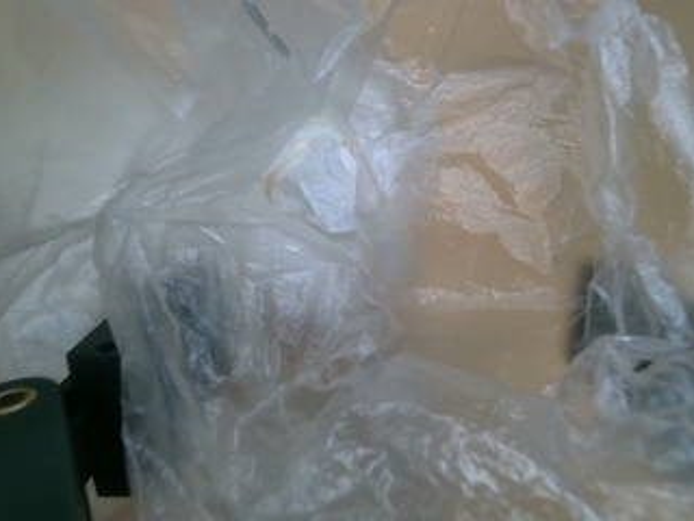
what's the real distance the point at <311, 129> to the point at <261, 443>
~0.138 m
How much distance separates the camera from the point at <311, 129>?
~0.194 m
Measure the straight-line distance from the point at <643, 137> to the point at <636, 166>.
~0.016 m
How far is it from the point at <285, 135> over to the point at <204, 326>?
~0.102 m
